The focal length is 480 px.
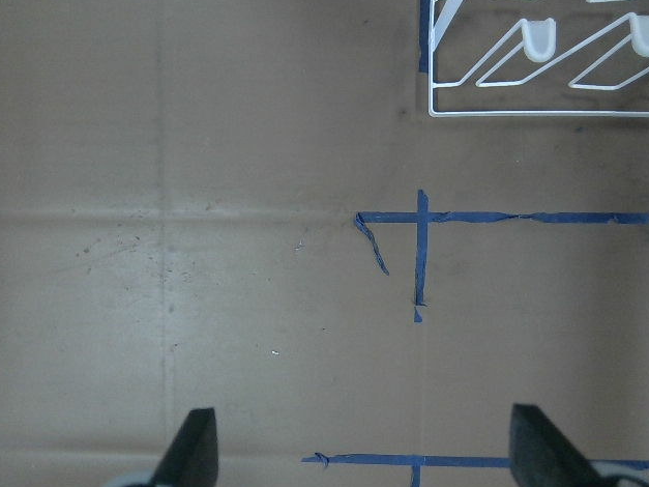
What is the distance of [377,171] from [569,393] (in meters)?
0.28

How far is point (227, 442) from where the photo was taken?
0.48 m

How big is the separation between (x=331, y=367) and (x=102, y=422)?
0.788ft

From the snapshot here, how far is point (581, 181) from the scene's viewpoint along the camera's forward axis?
44.8 centimetres

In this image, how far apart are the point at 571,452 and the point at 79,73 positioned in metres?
0.51

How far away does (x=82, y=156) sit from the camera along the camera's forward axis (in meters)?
0.47

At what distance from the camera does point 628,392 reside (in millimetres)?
460

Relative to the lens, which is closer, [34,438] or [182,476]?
[182,476]

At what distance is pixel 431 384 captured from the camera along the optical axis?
46.9 cm

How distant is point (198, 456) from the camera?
12.5cm

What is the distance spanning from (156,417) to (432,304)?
0.30 metres

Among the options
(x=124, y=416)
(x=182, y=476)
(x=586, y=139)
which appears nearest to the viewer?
(x=182, y=476)

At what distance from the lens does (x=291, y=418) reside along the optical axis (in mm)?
479

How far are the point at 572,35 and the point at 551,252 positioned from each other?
20.2 cm

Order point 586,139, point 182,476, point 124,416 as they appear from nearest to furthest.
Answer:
point 182,476 → point 586,139 → point 124,416

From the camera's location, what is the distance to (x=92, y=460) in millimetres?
492

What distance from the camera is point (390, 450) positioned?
1.562 feet

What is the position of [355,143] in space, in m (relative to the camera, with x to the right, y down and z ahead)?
(0.030, -0.095, 0.456)

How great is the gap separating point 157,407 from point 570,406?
0.41 meters

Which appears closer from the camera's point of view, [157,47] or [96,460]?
[157,47]

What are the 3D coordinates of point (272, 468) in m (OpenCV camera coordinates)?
(-0.052, 0.227, 0.483)

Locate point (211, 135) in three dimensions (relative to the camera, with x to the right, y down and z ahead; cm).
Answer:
(-10.9, -10.4, 46.1)
